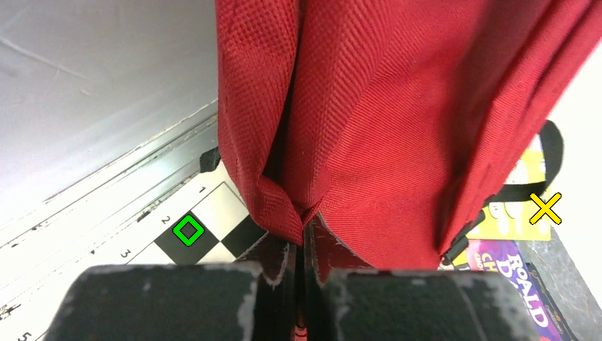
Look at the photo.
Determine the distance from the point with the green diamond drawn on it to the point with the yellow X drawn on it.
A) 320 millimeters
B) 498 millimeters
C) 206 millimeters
B) 498 millimeters
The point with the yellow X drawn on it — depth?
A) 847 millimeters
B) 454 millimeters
B) 454 millimeters
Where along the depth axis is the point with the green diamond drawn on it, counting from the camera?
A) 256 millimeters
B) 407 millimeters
A) 256 millimeters
